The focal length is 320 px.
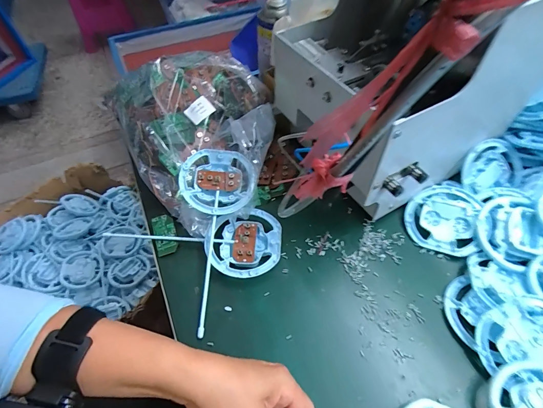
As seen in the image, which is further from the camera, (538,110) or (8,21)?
(8,21)

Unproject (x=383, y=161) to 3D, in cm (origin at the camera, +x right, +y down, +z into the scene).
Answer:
(12.1, -4.6, 34.3)

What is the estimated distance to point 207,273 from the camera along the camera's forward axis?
40.3 centimetres

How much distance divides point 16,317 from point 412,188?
1.580 feet

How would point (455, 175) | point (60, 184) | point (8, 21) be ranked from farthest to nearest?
point (8, 21) → point (60, 184) → point (455, 175)

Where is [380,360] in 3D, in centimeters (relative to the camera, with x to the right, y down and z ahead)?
(12.3, 17.7, 35.9)

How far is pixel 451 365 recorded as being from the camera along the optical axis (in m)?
0.356

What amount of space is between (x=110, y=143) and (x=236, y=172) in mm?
1398

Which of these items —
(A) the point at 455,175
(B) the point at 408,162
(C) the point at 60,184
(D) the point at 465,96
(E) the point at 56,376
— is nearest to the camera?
(E) the point at 56,376

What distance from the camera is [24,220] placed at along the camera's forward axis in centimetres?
89.7

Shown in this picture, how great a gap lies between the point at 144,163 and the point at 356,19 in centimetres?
38.3

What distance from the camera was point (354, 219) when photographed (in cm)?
47.4

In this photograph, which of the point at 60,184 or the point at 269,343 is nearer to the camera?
the point at 269,343

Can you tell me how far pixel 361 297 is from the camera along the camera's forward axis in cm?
40.3

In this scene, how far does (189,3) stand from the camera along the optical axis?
1.639 metres

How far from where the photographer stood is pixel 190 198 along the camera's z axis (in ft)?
1.439

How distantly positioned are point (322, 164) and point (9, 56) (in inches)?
83.22

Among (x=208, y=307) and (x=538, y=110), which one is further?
(x=538, y=110)

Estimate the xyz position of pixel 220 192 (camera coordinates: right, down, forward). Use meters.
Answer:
(-0.072, -0.016, 0.450)

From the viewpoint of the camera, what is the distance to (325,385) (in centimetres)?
34.5

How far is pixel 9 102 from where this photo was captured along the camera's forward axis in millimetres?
1641

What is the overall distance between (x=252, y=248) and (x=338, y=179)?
22.3 cm

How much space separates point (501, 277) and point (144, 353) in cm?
42.9
